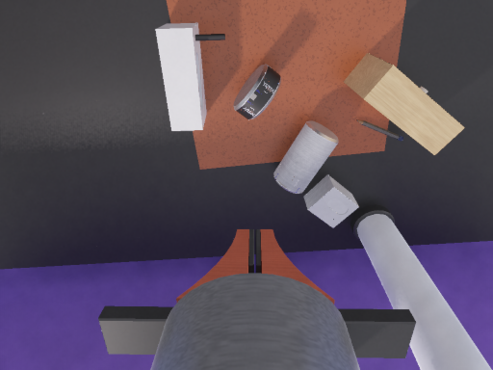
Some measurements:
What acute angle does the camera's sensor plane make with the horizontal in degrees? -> 32 degrees.
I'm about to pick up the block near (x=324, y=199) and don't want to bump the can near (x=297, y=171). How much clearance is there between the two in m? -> 0.04 m.
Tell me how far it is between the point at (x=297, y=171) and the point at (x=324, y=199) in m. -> 0.10 m.
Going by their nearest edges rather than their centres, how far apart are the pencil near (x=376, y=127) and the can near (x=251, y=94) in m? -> 0.17 m.
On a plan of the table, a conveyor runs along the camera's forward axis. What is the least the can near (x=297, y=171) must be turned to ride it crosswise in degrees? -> 63 degrees.
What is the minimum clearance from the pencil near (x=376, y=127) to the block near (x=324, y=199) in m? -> 0.12 m.
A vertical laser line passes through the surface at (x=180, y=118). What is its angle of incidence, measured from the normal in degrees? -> 0 degrees.
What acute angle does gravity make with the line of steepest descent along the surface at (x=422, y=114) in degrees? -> 90 degrees.
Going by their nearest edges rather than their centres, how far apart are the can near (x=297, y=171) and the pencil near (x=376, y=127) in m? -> 0.05 m.
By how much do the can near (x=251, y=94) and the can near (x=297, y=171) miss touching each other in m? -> 0.09 m.
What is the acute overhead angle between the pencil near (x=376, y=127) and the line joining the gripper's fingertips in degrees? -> 23 degrees.
